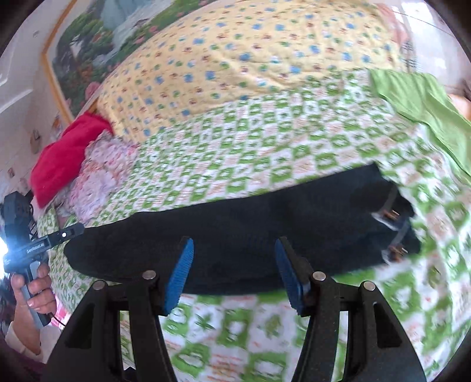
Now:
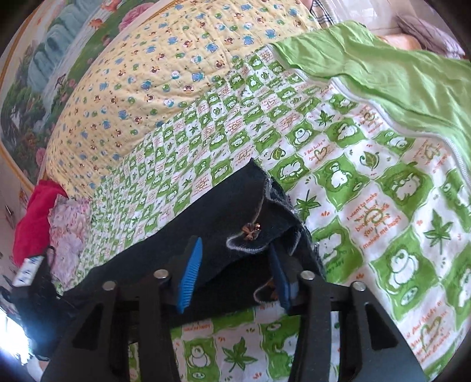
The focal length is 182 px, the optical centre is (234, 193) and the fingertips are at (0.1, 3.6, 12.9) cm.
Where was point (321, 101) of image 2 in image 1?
[409, 138]
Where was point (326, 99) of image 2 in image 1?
[412, 138]
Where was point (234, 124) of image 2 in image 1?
[333, 126]
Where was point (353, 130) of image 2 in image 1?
[431, 170]
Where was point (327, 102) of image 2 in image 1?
[414, 141]
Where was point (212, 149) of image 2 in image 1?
[311, 139]
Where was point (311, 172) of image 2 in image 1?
[406, 186]
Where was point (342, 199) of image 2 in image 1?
[425, 210]
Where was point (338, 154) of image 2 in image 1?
[422, 181]
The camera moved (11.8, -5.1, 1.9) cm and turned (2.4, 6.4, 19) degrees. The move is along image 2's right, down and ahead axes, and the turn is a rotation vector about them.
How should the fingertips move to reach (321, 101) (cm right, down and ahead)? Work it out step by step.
Match in image 1: (409, 138)
Lens distortion: too large to triangulate
Depth by eye ≈ 20.6 cm
Right of the camera ≈ 12.1 cm
Down from the camera ≈ -12.8 cm
From the fingertips = (right, down, depth) − fingertips = (12.1, -12.8, 20.6) − (0.1, 3.6, 12.9) = (12.0, -16.4, 7.7) cm
Between the fingers? no
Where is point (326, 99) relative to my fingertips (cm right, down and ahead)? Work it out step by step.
Match in image 1: (412, 138)
Lens distortion: too large to triangulate
Depth by eye ≈ 20.3 cm
Right of the camera ≈ 12.8 cm
Down from the camera ≈ -13.1 cm
From the fingertips = (right, down, depth) − fingertips = (12.8, -13.1, 20.3) − (0.1, 3.6, 12.9) = (12.7, -16.7, 7.4) cm
Between the fingers? no
